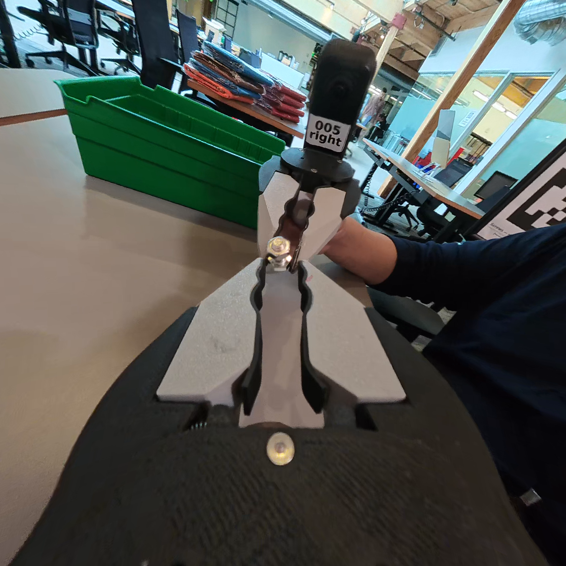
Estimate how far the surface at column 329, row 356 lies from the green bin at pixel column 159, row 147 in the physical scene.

345 millimetres

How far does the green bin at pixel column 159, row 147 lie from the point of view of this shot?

301 millimetres

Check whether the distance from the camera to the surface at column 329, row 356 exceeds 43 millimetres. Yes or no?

Yes

